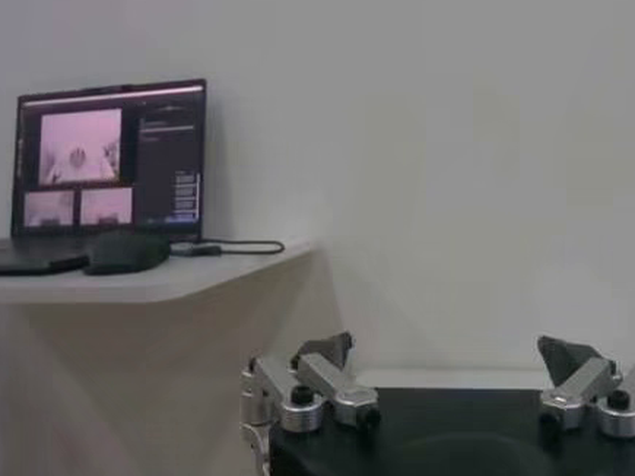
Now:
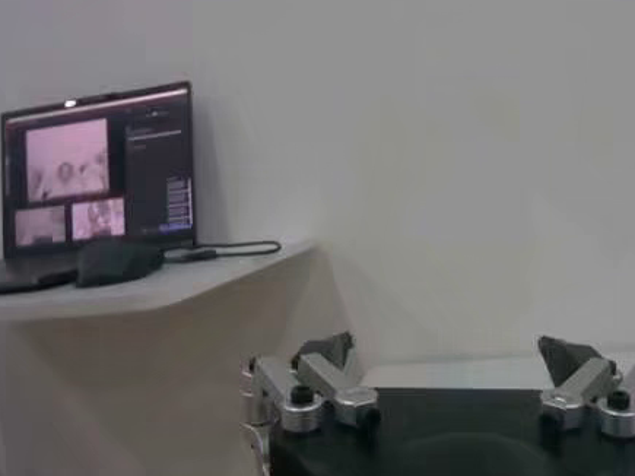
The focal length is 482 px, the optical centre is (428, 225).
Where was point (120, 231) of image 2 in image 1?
[127, 220]
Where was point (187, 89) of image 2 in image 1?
[202, 87]
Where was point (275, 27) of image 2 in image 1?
[292, 31]
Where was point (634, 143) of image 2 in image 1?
[633, 170]
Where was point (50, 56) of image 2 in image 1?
[70, 44]
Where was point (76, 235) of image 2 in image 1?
[83, 220]
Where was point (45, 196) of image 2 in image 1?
[55, 180]
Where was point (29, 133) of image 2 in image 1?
[45, 118]
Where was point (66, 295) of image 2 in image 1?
[75, 282]
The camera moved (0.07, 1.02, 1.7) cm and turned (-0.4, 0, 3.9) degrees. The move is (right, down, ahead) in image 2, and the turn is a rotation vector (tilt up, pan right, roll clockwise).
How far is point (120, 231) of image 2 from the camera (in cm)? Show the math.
In image 1: (127, 220)
Lens distortion: small
With the camera's turn undone = (127, 220) rotated by (0.4, 0, -3.9) degrees = (127, 237)
Disparity in x = 127 − 120 = 7 px, too small to triangulate
Depth ≈ 73.5 cm
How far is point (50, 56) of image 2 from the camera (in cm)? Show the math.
In image 1: (70, 44)
Lens distortion: small
With the camera's turn undone = (70, 44) rotated by (0.4, 0, -3.9) degrees = (57, 65)
Disparity in y = 65 − 56 = 9 px, too small to triangulate
Depth ≈ 79.9 cm
